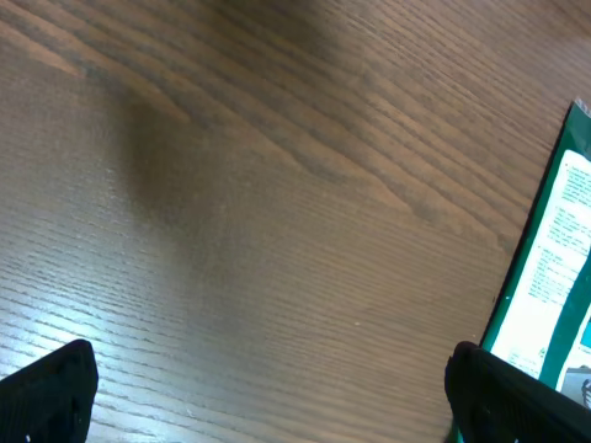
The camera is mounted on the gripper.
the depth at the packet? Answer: ~315 millimeters.
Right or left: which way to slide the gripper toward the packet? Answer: Right.
